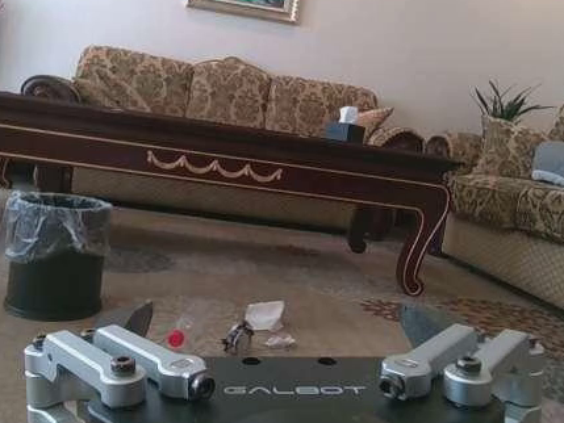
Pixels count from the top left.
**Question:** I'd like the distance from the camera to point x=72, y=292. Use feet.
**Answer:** Looks like 3.8 feet.

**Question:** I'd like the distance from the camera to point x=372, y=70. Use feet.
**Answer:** Looks like 12.6 feet.

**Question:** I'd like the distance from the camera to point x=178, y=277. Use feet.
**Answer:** Looks like 5.4 feet.

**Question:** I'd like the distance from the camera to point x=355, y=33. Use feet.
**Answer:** Looks like 12.4 feet.

